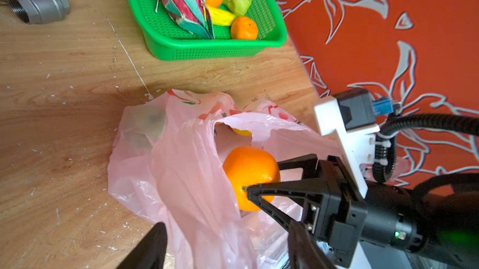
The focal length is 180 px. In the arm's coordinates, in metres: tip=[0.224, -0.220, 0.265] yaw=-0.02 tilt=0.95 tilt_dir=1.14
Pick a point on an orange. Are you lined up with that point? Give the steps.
Orange: at (249, 166)
Spot straight below the gripper: (151, 214)
Gap right in the image ≈ 0.082 m
Gap up in the image ≈ 0.054 m
Image right, in the arm's axes = (cos(yaw), sin(yaw)) = (cos(-0.02), sin(-0.02)) = (1.000, -0.020)
Image up, in the arm's axes = (-sin(yaw), cos(yaw)) = (0.020, 1.000)
Move = gap right × image right + gap up × image up = 0.082 × (1.000, -0.020) + 0.054 × (0.020, 1.000) = (0.083, 0.052) m
New position = tip + move = (0.224, -0.220) + (0.083, 0.052) = (0.307, -0.168) m
Length of the move = √(0.083² + 0.052²) = 0.098 m
Lined up (within 0.02 m)? 0.098 ≥ 0.02, so no
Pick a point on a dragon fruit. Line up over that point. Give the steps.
Dragon fruit: at (183, 0)
Spot straight below the gripper: (151, 214)
Gap right in the image ≈ -0.001 m
Gap up in the image ≈ 0.380 m
Image right, in the arm's axes = (cos(yaw), sin(yaw)) = (cos(-0.02), sin(-0.02)) = (1.000, -0.020)
Image up, in the arm's axes = (-sin(yaw), cos(yaw)) = (0.020, 1.000)
Move = gap right × image right + gap up × image up = -0.001 × (1.000, -0.020) + 0.380 × (0.020, 1.000) = (0.007, 0.380) m
New position = tip + move = (0.224, -0.220) + (0.007, 0.380) = (0.231, 0.160) m
Length of the move = √(0.007² + 0.380²) = 0.380 m
Lined up before the move (within 0.02 m)? 0.380 ≥ 0.02, so no
